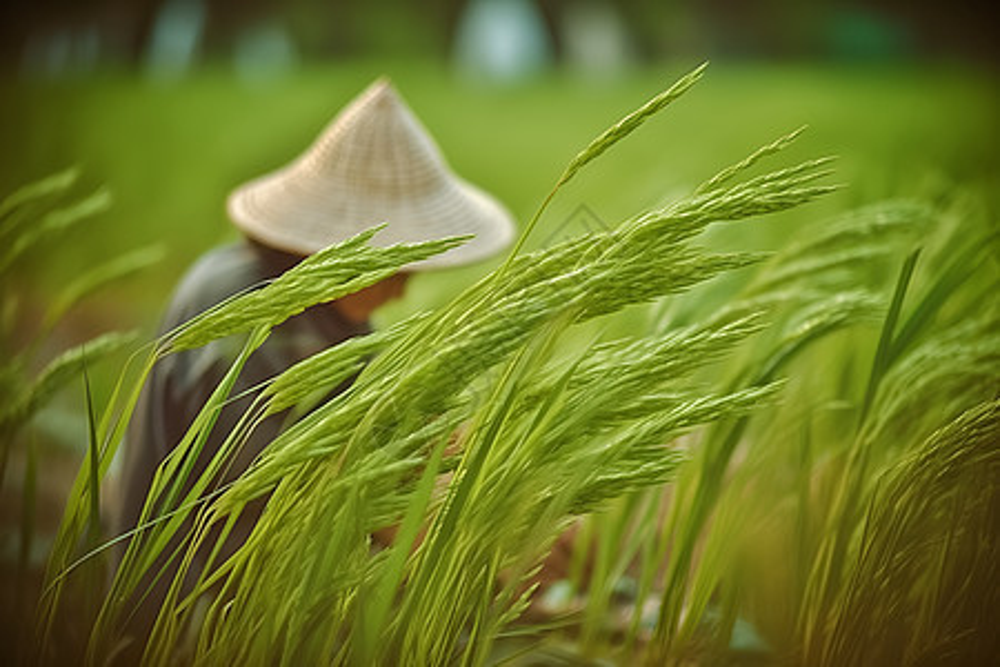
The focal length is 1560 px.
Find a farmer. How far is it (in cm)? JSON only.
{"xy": [276, 241], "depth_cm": 216.5}
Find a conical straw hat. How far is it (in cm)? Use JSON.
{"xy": [372, 190], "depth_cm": 218.1}
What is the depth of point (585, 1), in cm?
257.4
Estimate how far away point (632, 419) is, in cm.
194.3
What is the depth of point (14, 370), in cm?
223.3
